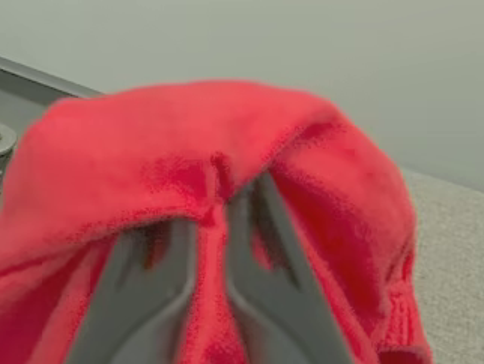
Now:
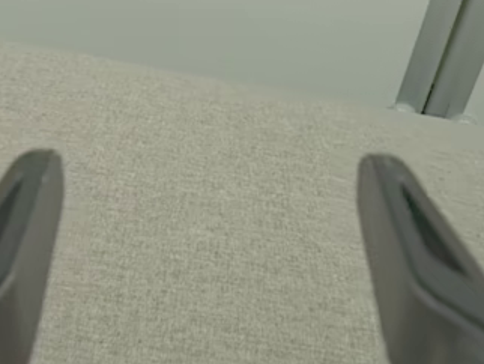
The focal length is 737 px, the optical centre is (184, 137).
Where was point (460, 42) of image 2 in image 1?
out of view
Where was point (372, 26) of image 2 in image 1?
out of view
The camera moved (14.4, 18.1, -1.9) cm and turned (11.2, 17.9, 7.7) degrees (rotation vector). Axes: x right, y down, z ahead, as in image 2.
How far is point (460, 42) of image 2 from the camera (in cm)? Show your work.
Same point in image 1: out of view, so can't triangulate
Depth by eye: about 75.2 cm
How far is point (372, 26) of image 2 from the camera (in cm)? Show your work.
Same point in image 1: out of view, so can't triangulate
Depth by eye: about 74.5 cm
